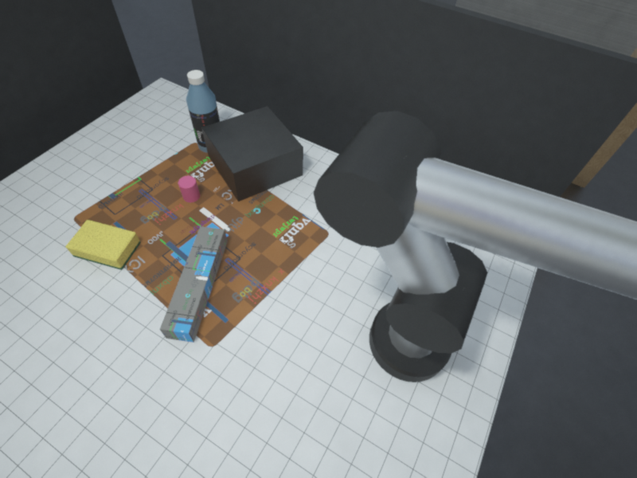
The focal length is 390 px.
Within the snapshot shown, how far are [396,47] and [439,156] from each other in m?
0.53

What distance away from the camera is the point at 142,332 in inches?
24.45

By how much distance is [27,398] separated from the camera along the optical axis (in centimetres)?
55.6

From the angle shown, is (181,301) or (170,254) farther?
(170,254)

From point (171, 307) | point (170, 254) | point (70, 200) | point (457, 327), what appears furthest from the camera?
point (70, 200)

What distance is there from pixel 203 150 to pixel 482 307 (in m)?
0.66

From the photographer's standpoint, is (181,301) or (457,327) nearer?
(457,327)

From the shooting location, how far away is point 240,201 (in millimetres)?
792

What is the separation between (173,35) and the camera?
2.40 m

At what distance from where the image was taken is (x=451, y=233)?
38.7 centimetres

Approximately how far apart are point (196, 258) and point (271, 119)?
34.8cm

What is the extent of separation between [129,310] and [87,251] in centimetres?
13.1

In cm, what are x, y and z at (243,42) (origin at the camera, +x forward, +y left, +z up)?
(103.3, 20.1, 52.4)

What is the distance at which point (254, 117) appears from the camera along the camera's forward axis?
2.703 feet

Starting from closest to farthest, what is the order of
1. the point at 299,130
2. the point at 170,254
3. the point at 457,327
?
the point at 457,327 < the point at 170,254 < the point at 299,130

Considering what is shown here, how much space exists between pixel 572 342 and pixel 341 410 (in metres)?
1.14

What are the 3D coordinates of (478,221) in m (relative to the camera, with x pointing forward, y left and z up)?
(0.369, -0.153, 0.016)

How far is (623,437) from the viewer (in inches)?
45.70

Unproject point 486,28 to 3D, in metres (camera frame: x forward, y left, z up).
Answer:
(0.716, -0.310, 0.390)

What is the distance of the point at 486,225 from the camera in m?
0.37

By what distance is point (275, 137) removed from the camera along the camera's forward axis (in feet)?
2.59

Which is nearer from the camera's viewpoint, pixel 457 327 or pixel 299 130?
pixel 457 327

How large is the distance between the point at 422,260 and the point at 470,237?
59 millimetres
